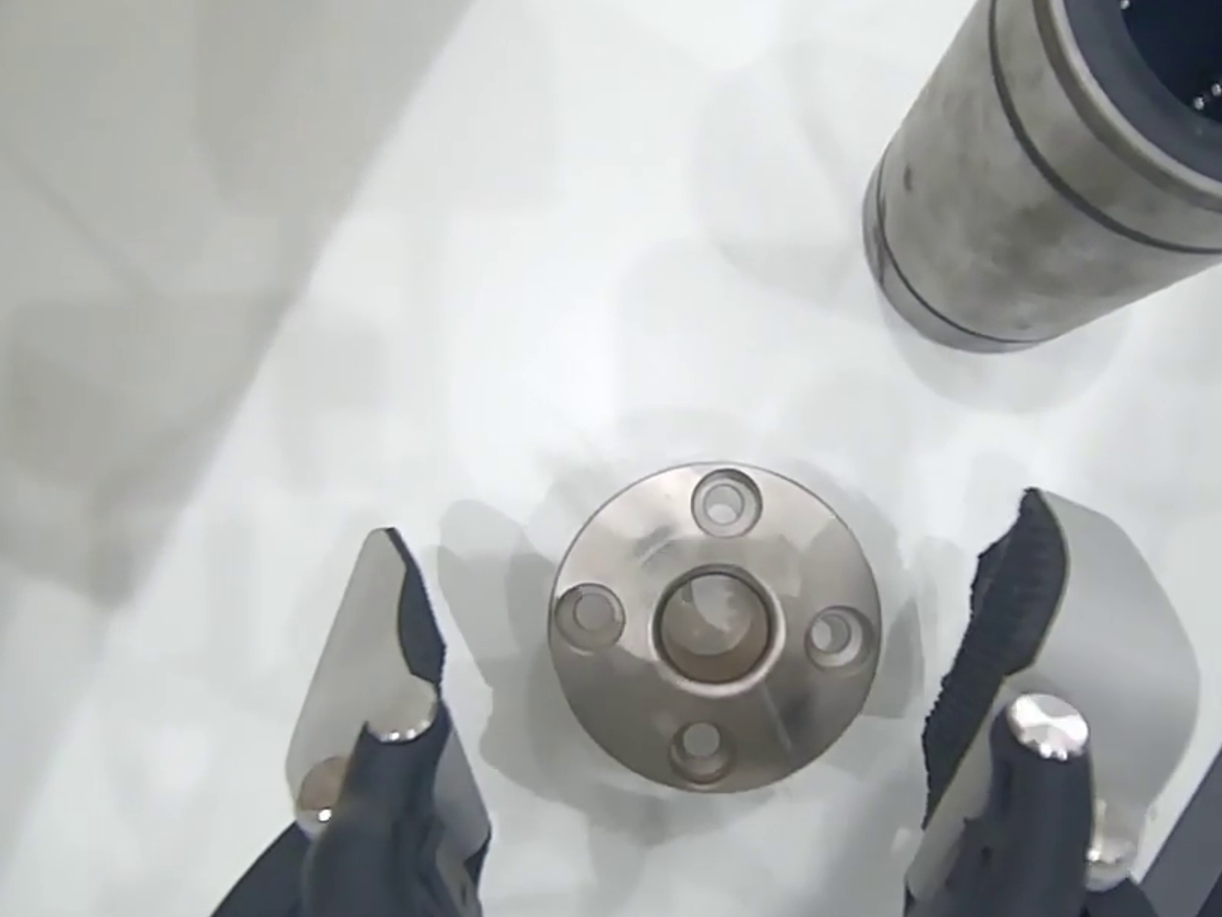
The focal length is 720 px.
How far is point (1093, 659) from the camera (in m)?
0.08
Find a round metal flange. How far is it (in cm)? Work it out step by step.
Location: (718, 628)
Opposite edges: (549, 628), (880, 628)
Apparent span = 880 − 549 = 331 px
Physical span ≈ 5.2 cm
Depth = focal length × physical span / apparent span = 720 × 5.2 / 331 = 11.3 cm
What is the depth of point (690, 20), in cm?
13.9
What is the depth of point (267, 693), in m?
0.14
